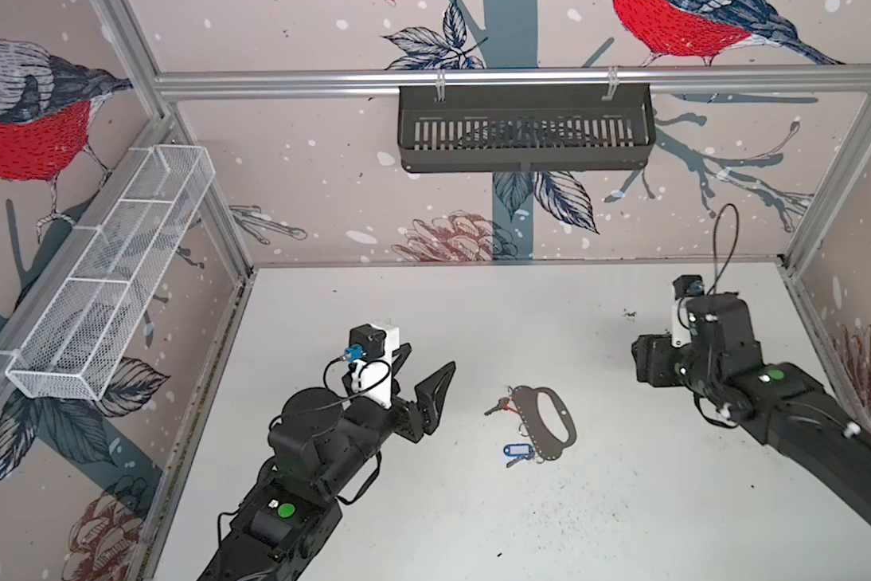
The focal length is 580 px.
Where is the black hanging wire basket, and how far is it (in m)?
(486, 128), 1.107 m
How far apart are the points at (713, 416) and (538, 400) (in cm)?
30.3
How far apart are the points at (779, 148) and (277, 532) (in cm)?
105.3
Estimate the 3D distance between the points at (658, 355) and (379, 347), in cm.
37.1
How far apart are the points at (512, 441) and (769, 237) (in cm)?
71.2
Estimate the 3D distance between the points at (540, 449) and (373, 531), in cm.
29.4
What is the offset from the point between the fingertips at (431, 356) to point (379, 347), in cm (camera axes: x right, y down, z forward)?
-4.2, -1.8, -12.1
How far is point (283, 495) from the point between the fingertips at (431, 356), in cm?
23.8
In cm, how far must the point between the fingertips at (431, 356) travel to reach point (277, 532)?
27.1
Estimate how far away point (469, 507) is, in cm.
90.6
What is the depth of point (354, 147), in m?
1.092
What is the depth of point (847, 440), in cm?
52.0
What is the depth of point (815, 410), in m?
0.554
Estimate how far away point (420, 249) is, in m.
1.282
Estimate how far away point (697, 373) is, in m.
0.695
